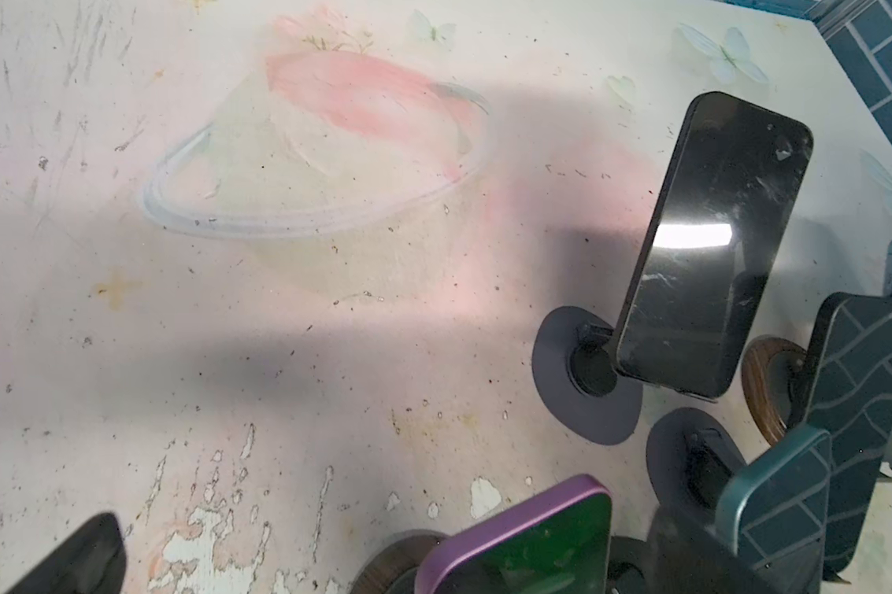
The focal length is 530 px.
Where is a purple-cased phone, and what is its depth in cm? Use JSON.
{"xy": [582, 488], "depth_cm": 16.8}
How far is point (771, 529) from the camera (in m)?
0.202
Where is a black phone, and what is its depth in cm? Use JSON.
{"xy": [740, 157], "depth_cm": 27.8}
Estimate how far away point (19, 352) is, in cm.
26.5
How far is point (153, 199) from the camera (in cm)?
32.0
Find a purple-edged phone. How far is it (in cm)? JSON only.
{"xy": [514, 577], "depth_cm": 16.0}
